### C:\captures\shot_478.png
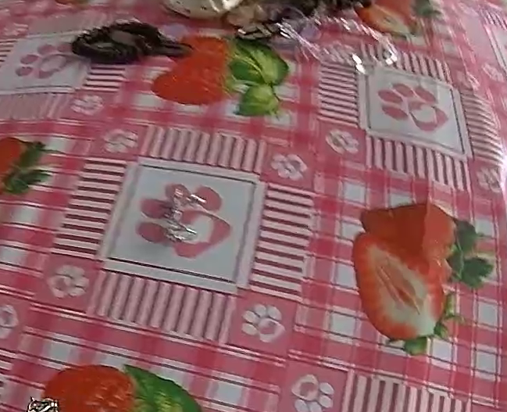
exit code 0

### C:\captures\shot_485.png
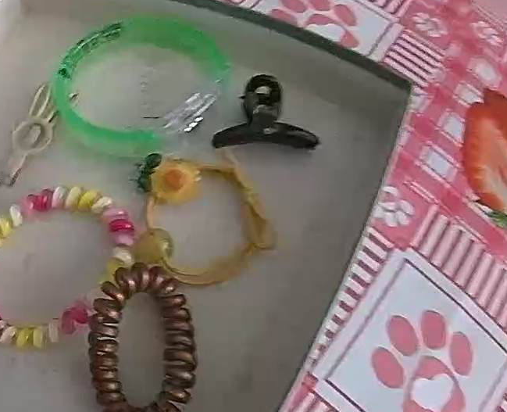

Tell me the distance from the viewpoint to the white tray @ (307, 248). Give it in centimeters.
18.9

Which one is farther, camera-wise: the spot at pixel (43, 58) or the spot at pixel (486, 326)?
spot at pixel (43, 58)

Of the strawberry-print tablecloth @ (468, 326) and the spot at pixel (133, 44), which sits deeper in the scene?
spot at pixel (133, 44)

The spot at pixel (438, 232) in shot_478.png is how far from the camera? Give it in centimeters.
25.7

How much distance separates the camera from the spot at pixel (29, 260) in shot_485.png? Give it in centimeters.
18.0

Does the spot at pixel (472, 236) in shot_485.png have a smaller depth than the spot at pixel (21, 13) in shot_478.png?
yes

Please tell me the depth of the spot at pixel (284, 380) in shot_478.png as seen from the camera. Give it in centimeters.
20.7

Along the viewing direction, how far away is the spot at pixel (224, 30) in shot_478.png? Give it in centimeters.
34.5

